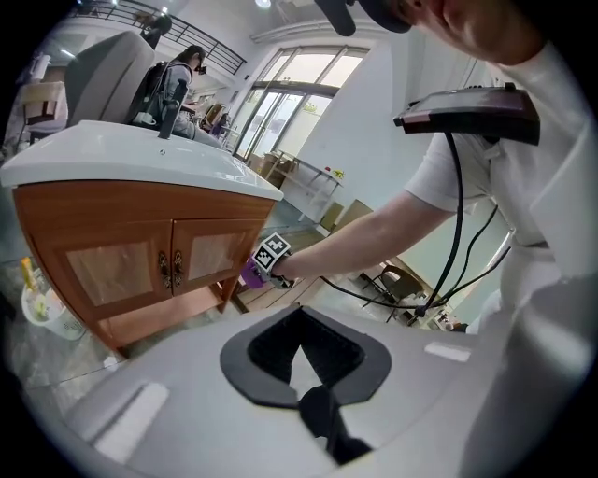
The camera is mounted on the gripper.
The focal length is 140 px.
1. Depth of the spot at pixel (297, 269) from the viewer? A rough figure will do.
about 37 cm
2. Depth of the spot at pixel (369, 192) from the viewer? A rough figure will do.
about 221 cm
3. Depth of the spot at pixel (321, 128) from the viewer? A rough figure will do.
about 243 cm
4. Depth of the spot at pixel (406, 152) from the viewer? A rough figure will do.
about 182 cm
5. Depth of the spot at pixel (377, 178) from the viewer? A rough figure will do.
about 212 cm
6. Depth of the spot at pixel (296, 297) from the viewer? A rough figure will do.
about 109 cm
